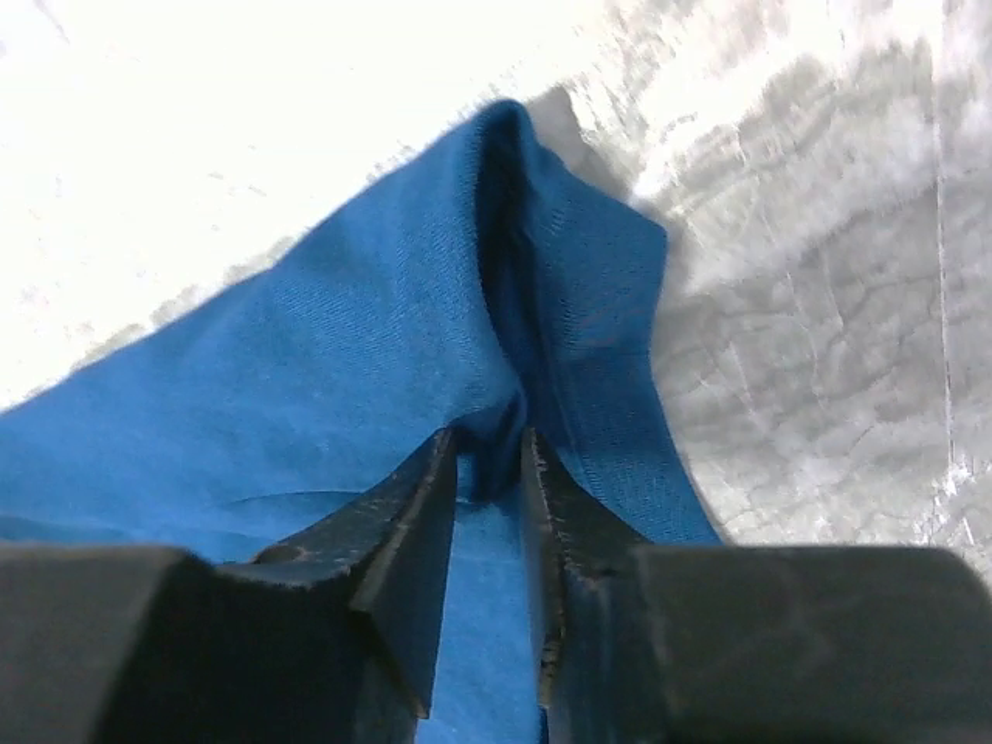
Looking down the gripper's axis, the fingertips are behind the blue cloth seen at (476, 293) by 15 mm.
